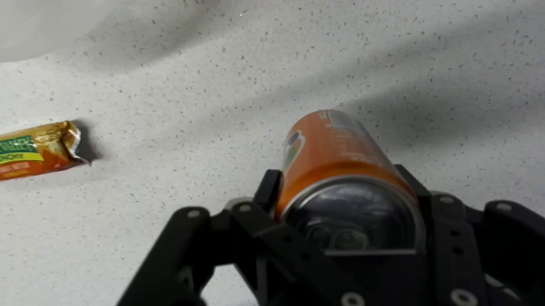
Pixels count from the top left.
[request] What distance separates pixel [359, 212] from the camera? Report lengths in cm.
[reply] 11.8 centimeters
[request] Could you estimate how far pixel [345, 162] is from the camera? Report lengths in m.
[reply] 0.119 meters
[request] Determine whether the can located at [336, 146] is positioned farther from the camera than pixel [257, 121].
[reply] No
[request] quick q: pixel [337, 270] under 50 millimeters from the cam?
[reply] No
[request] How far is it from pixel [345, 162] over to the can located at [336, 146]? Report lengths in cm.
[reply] 1.7 centimeters
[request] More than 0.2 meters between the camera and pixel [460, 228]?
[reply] No
